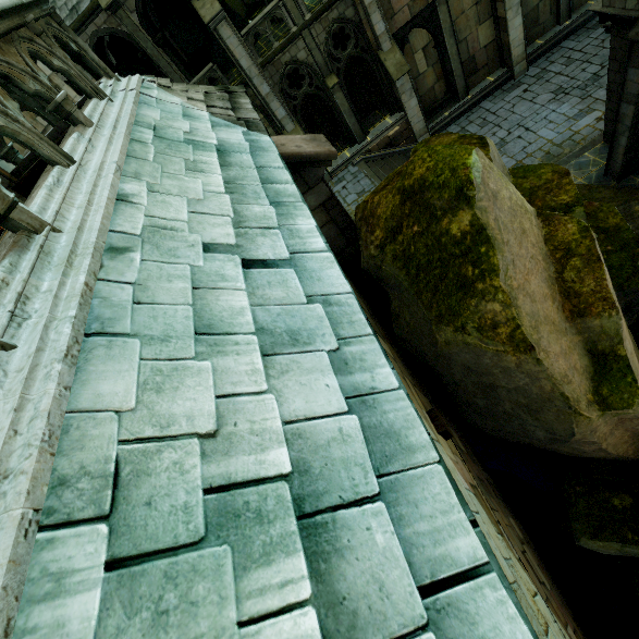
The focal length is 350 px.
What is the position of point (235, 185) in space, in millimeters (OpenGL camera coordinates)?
(-858, 1373, -3498)

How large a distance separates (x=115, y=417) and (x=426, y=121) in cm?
2251

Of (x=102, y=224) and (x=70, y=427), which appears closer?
(x=70, y=427)

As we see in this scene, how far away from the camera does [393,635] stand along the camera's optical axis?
4.15 feet

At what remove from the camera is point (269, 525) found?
1.41 metres

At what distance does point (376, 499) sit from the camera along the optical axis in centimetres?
158

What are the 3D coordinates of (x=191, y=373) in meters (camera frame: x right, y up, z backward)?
(-0.66, -0.27, -1.77)

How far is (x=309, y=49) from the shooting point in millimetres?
16306

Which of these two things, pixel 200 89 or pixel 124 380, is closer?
pixel 124 380

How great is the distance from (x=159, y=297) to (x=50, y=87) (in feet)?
9.05

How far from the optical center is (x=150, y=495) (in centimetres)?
134

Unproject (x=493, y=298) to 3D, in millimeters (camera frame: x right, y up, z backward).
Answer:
(2116, 262, -4269)

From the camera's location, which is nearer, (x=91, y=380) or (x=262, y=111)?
(x=91, y=380)

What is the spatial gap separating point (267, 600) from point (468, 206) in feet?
14.0

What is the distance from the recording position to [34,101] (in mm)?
4599

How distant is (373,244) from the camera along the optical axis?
530cm

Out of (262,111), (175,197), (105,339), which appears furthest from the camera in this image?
(262,111)

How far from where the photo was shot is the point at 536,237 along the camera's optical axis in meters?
4.68

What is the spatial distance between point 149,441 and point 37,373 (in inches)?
23.2

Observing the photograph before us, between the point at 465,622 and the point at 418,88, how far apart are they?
23152mm

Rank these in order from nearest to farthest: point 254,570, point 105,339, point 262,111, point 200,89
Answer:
1. point 254,570
2. point 105,339
3. point 200,89
4. point 262,111

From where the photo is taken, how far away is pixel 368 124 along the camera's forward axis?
2046 cm

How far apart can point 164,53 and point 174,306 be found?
18.8 meters
